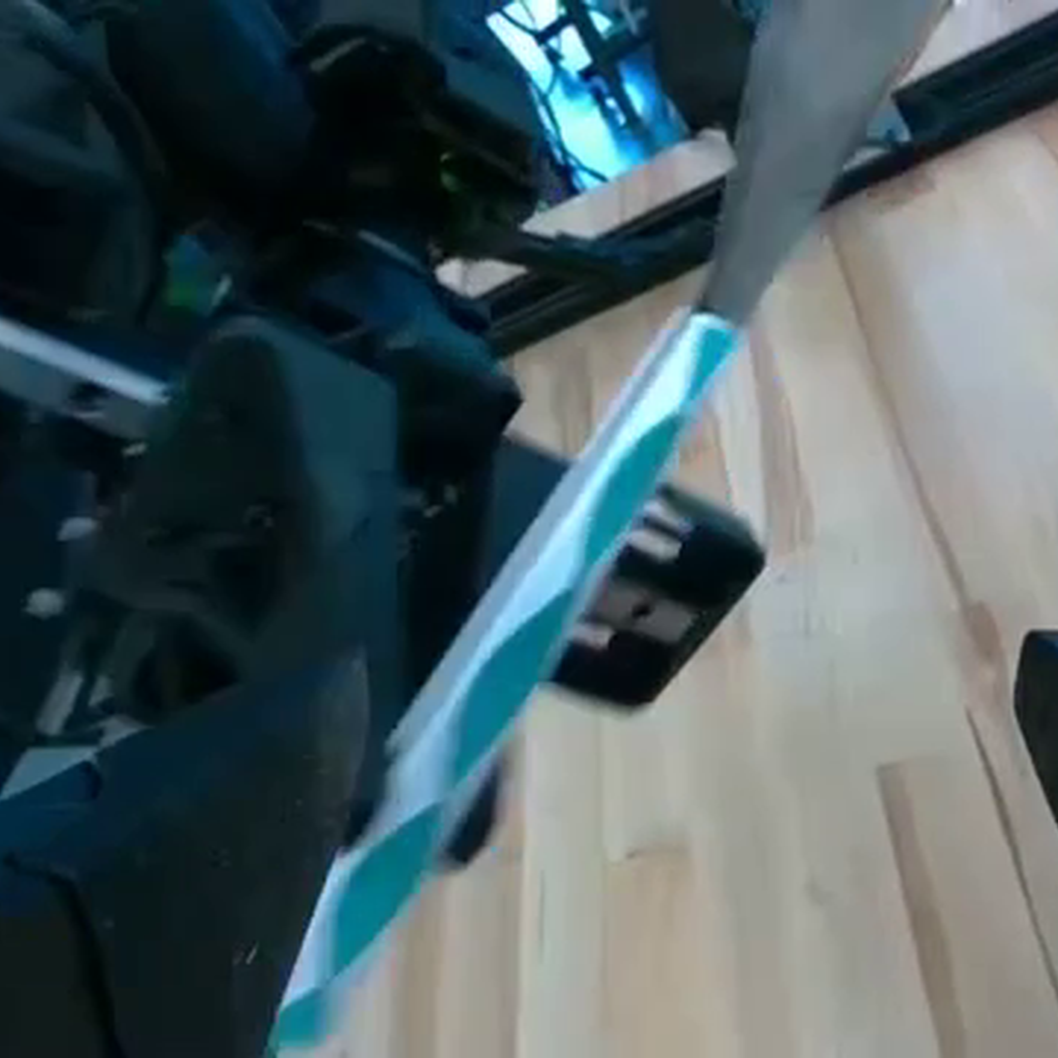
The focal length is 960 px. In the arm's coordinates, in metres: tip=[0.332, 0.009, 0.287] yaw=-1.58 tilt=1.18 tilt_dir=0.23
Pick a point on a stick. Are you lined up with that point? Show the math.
Stick: at (571, 559)
Spot straight below the gripper: below the picture
Gap right in the picture: about -0.010 m
Gap up in the picture: about 0.011 m
Picture right, in the arm's axes = (cos(yaw), sin(yaw)) = (cos(-1.58), sin(-1.58)) = (-0.009, -1.000)
Picture up, in the arm's axes = (-sin(yaw), cos(yaw)) = (1.000, -0.009)
Move = gap right * picture right + gap up * picture up = -0.010 * (-0.009, -1.000) + 0.011 * (1.000, -0.009) = (0.011, 0.010) m
Target = tip + move = (0.332, 0.009) + (0.011, 0.010) = (0.343, 0.019) m
Length of the move = sqrt(0.011^2 + 0.010^2) = 0.015 m
Lined up (within 0.02 m)? 0.015 < 0.02, so yes
